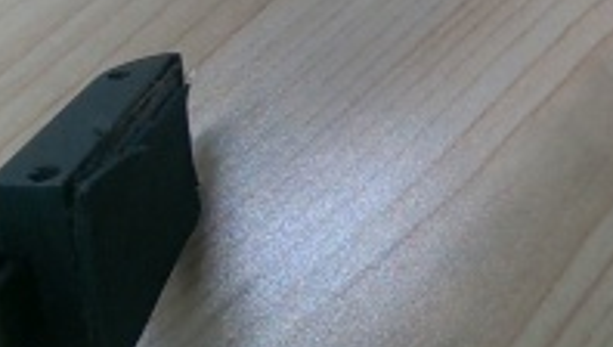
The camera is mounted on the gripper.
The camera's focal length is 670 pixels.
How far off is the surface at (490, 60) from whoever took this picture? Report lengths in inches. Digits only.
4.4
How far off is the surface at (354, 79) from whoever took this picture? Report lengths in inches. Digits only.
4.4
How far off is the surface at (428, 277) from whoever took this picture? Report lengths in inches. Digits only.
3.9
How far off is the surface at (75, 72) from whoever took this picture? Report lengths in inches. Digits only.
4.6
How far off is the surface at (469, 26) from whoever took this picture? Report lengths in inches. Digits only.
4.5
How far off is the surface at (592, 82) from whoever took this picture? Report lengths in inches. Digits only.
4.3
